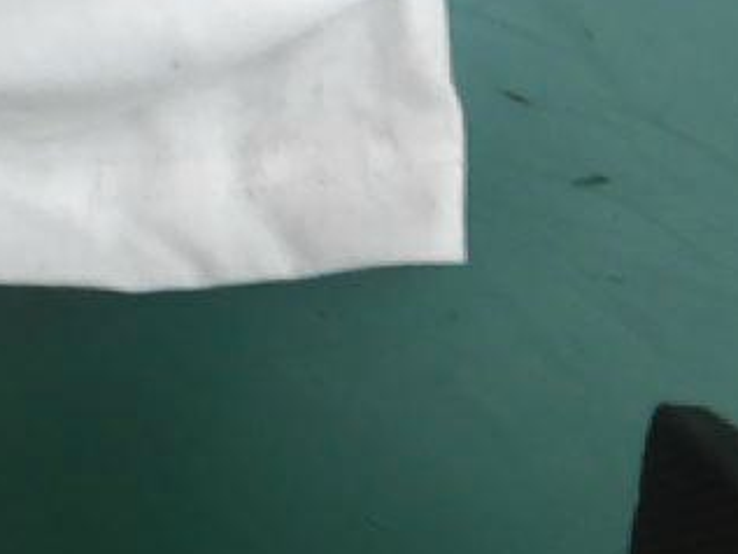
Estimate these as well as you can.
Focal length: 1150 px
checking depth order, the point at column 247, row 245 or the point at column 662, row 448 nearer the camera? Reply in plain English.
The point at column 662, row 448 is the nearer one.

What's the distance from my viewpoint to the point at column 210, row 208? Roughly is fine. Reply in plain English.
Somewhere near 0.18 meters.

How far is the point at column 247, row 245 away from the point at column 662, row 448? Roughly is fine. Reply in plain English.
It's about 0.08 meters.

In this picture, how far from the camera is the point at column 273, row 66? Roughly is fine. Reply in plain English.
0.18 meters, roughly.

